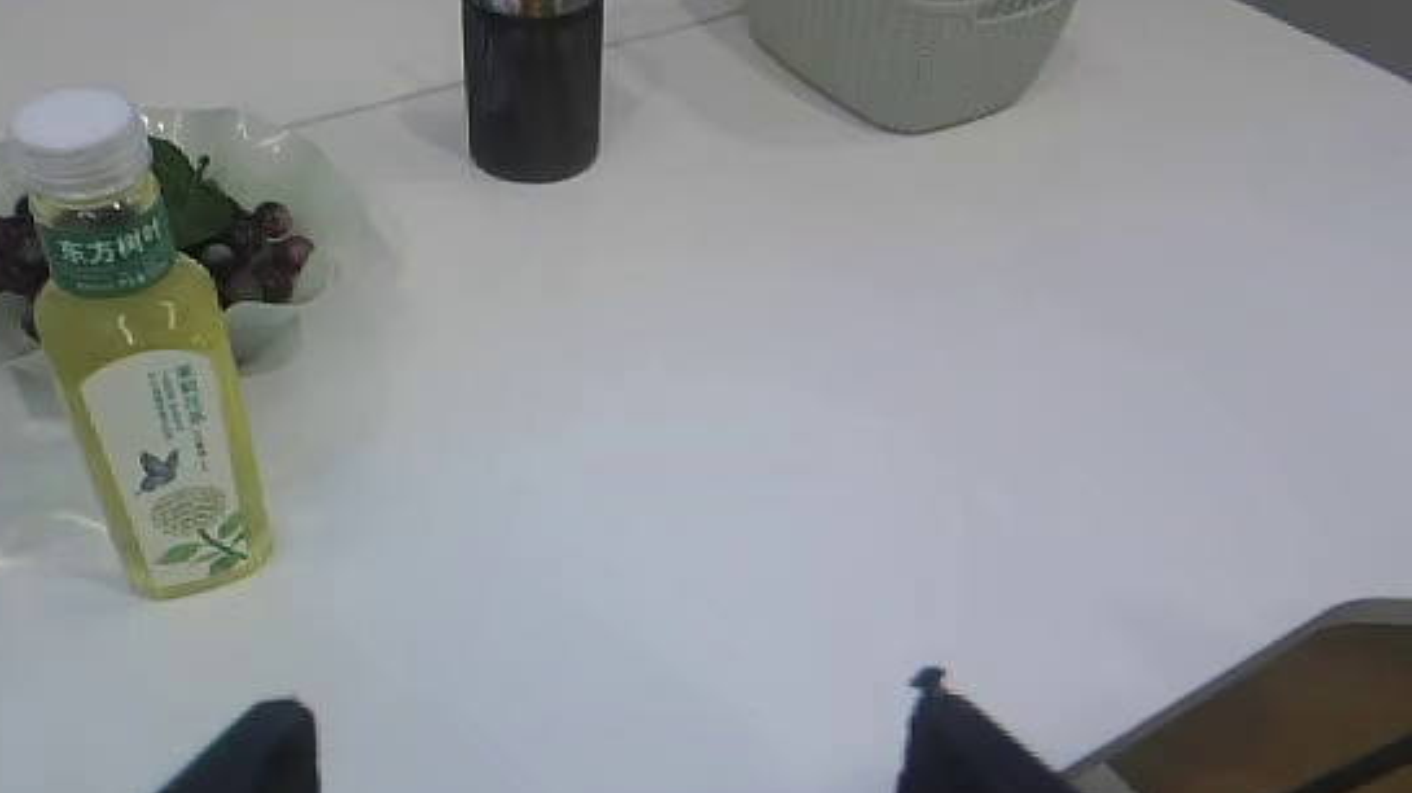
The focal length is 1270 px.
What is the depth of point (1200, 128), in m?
0.816
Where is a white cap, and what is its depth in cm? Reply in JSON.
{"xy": [79, 138], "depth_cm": 39.9}
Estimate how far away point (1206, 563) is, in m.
0.549
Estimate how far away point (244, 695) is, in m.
0.492
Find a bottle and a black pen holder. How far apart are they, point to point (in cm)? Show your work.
Bottle: at (130, 325), depth ≈ 43.6 cm
Black pen holder: at (527, 66), depth ≈ 70.8 cm
Difference across the image ≈ 21.1 cm
Depth difference = 70.8 - 43.6 = 27.2 cm
Total distance = √(difference across the image² + depth difference²) = √(21.1² + 27.2²) = 34.4 cm
